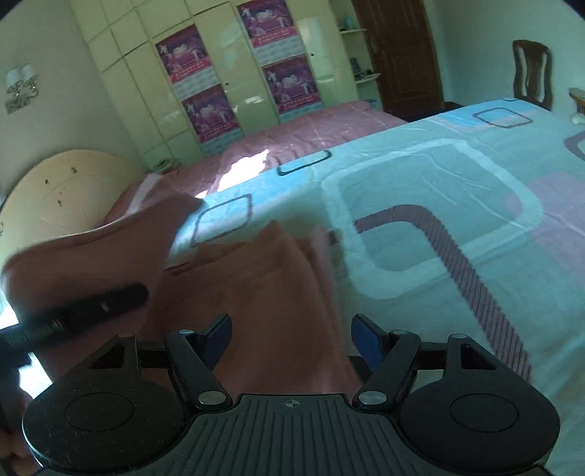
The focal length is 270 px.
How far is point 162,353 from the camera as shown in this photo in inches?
3.19

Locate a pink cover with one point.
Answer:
(293, 139)

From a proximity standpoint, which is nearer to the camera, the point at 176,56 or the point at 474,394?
the point at 474,394

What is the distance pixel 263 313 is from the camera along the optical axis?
0.795ft

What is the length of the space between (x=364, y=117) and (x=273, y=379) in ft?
4.543

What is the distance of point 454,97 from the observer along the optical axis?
2.414 meters

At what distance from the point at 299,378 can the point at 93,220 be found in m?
1.873

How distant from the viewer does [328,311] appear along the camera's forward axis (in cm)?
22.2

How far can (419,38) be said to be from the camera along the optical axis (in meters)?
2.074

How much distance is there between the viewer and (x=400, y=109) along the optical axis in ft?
8.547

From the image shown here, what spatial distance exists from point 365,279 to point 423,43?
3.307 meters

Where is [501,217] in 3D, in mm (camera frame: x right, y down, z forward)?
(227, -39, 232)

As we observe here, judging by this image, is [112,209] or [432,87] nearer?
[112,209]

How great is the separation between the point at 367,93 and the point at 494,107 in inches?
90.97

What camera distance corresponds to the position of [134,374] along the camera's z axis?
59mm

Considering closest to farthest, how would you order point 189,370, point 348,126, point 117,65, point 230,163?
point 189,370, point 348,126, point 230,163, point 117,65

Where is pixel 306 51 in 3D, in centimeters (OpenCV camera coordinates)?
(11.0, -170.1, 185.1)

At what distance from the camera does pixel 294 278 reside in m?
0.255
